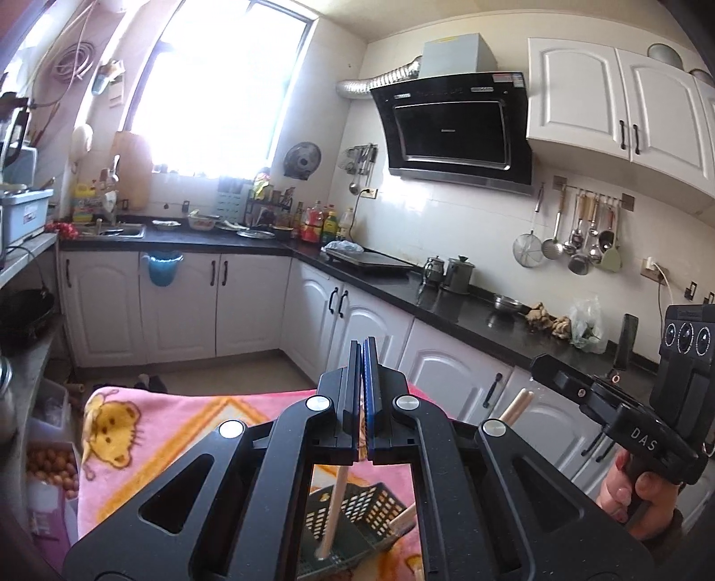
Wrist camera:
the surface at [356, 119] z distance from camera = 1.93 metres
the surface at [319, 219] observed depth = 1.77 metres
the fleecy pink blanket at [148, 429] distance to camera = 0.34 metres
